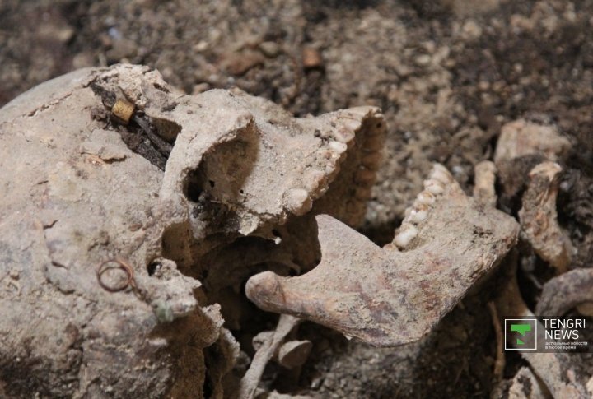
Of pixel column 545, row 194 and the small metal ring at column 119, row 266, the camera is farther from pixel column 545, row 194.
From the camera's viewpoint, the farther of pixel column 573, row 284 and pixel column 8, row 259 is pixel column 573, row 284.
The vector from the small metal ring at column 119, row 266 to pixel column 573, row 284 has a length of 24cm.
